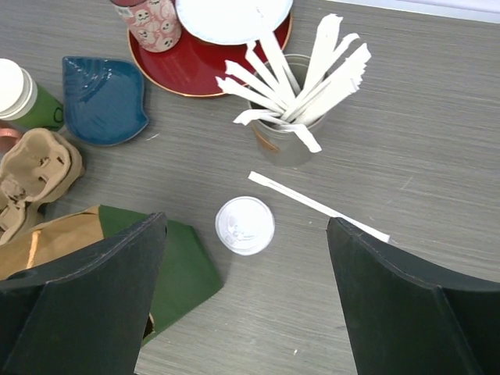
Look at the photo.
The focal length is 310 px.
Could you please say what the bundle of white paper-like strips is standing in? The white strips are standing in a grey metallic-looking cup.
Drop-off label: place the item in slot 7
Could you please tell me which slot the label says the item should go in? Slot 7
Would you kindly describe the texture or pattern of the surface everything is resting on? The surface has a grey wood-grain pattern.
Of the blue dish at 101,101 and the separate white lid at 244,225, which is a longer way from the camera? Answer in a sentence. Given the blue dish at 101,101 and the separate white lid at 244,225, the farther one from the lens is the blue dish.
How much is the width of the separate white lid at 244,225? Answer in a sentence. The estimated width of the separate white lid at 244,225 is 93 millimetres.
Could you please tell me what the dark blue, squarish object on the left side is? It is a dark blue dish.
